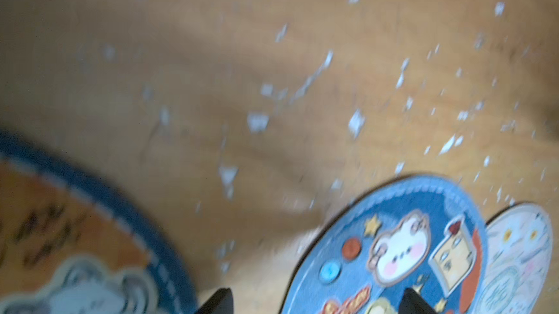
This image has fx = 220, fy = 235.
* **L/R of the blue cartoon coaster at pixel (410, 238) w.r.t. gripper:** right
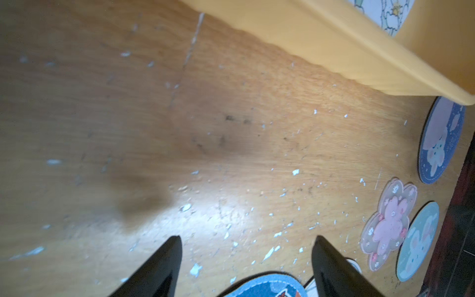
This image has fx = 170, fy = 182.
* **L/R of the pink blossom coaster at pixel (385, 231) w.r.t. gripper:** right
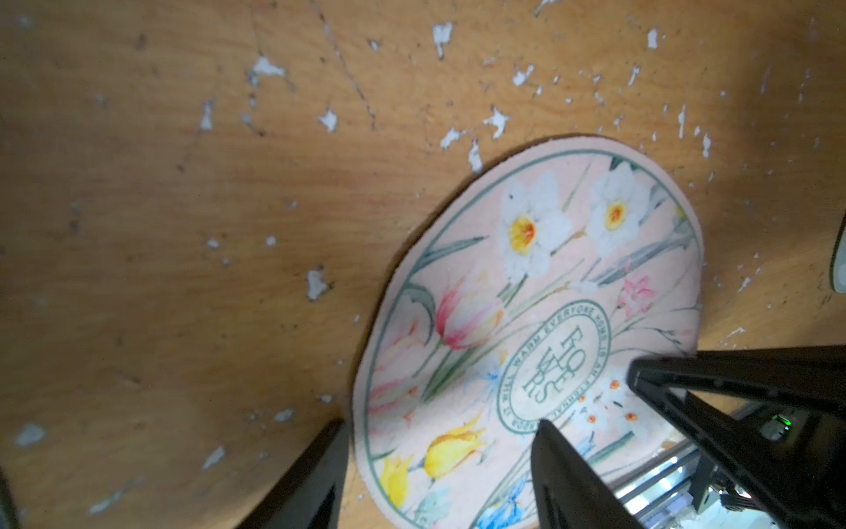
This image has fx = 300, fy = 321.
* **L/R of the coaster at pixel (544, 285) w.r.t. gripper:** right
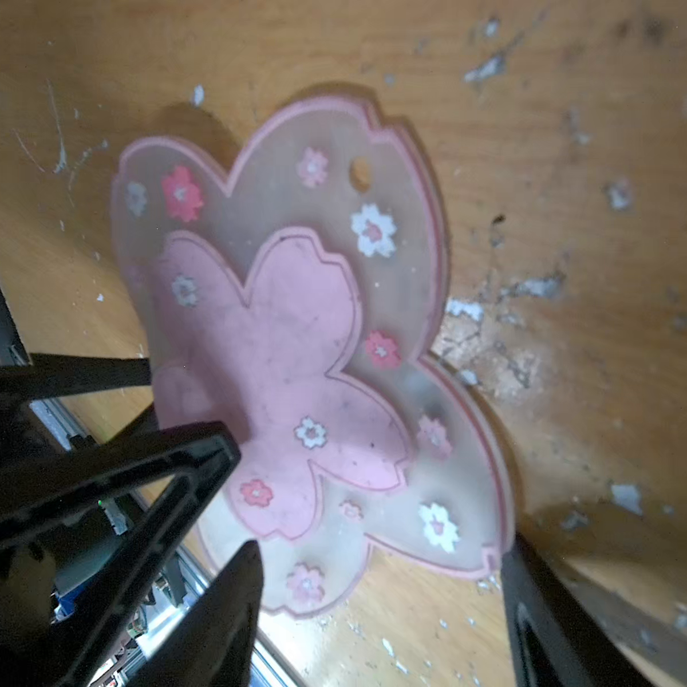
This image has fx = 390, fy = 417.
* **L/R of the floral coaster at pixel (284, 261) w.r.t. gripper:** left
